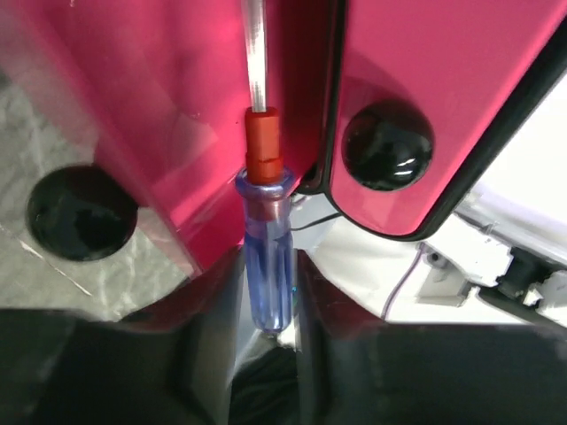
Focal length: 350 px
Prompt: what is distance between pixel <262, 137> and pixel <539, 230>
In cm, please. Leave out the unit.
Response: 84.9

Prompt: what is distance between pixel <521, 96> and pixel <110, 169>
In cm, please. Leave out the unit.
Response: 11.8

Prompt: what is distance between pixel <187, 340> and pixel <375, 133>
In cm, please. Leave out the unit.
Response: 8.1

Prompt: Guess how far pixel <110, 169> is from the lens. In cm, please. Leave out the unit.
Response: 9.9

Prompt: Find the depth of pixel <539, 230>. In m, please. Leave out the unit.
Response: 0.743

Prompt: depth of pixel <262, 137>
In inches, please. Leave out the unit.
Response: 4.3

